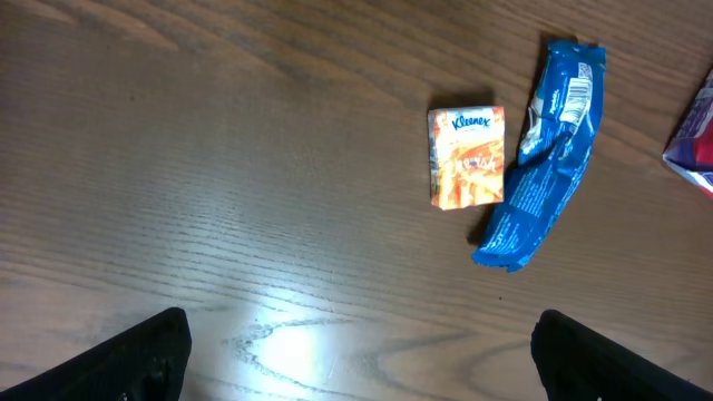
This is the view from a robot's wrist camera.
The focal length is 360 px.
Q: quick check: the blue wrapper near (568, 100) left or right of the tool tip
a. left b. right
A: b. right
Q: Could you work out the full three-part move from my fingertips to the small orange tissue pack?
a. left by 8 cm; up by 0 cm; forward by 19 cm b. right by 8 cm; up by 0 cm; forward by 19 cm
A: b. right by 8 cm; up by 0 cm; forward by 19 cm
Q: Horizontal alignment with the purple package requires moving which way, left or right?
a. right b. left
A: a. right
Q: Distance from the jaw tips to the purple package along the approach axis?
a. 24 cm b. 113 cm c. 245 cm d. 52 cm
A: a. 24 cm
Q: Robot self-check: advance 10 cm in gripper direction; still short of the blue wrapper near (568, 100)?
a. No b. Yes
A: b. Yes
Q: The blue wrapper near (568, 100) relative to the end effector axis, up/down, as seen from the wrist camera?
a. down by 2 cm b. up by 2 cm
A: b. up by 2 cm
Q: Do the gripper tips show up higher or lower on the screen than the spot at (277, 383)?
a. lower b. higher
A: b. higher
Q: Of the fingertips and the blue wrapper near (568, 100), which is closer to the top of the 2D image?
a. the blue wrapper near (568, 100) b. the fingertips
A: a. the blue wrapper near (568, 100)
